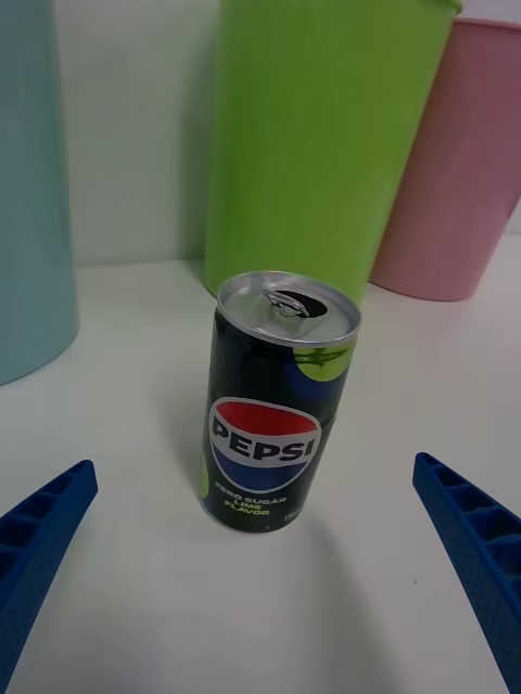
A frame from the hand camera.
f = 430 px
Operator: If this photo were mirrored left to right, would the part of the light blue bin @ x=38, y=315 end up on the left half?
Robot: no
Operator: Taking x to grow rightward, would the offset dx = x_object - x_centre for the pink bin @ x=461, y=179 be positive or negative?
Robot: positive
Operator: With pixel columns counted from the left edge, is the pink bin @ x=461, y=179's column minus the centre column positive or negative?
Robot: positive
